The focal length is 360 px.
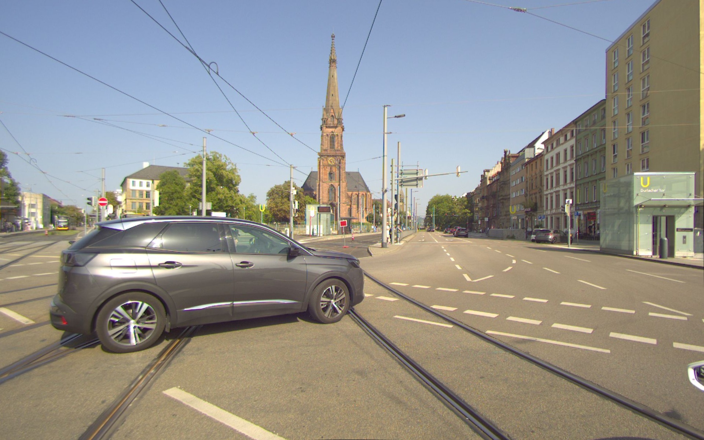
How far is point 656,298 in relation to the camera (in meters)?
6.29

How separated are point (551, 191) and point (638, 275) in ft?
199

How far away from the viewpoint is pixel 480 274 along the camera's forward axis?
9145mm

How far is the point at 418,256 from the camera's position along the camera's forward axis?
14.3m

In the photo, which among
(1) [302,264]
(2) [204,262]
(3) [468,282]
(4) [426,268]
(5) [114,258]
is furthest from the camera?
(4) [426,268]

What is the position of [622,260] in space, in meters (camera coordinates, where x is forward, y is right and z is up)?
(13.15, 9.74, -1.31)

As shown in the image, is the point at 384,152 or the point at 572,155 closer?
the point at 384,152

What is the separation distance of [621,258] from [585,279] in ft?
23.0

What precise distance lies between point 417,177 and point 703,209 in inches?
927

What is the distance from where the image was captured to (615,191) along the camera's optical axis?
20324 mm

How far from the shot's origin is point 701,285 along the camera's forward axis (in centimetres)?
778

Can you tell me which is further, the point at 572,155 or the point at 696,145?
the point at 572,155

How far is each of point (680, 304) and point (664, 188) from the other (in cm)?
1721

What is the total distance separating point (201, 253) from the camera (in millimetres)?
4607

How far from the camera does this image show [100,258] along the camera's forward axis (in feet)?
13.3

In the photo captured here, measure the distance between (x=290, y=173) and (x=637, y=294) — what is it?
1264 inches

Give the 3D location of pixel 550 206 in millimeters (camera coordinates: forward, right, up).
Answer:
(62090, 33761, 2625)

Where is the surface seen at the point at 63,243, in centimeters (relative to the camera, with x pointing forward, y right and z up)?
(394, -317, -22)

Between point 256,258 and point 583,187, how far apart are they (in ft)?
189

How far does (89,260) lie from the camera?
4011 mm

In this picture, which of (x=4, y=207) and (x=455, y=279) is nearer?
(x=455, y=279)

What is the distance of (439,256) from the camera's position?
13.9 m

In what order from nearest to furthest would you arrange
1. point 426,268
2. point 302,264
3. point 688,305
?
1. point 302,264
2. point 688,305
3. point 426,268
